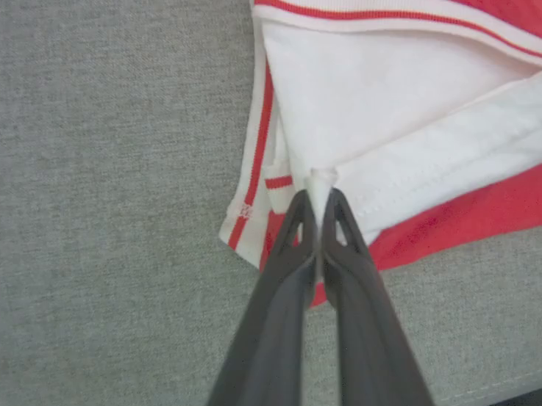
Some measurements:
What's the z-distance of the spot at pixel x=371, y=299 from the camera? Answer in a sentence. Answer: Seen from the camera, the spot at pixel x=371, y=299 lies at a depth of 6.7 centimetres.
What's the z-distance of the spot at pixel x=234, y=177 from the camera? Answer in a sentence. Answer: Seen from the camera, the spot at pixel x=234, y=177 lies at a depth of 14.4 centimetres.
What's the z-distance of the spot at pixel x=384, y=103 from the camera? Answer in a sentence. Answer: Seen from the camera, the spot at pixel x=384, y=103 lies at a depth of 13.7 centimetres.
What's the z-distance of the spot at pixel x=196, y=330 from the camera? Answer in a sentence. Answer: Seen from the camera, the spot at pixel x=196, y=330 lies at a depth of 14.4 centimetres.
